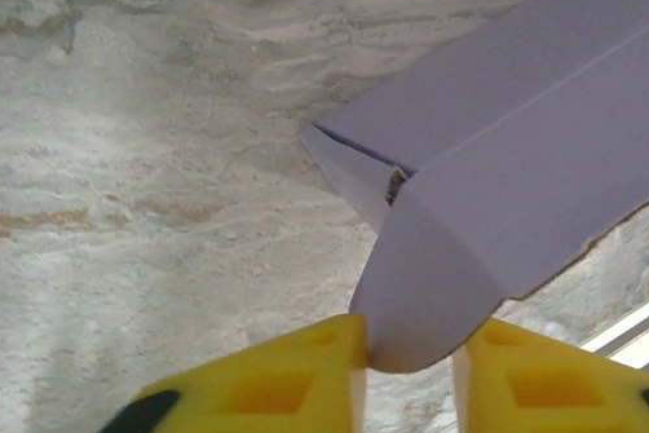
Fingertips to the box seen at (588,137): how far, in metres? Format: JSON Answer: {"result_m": 0.050}
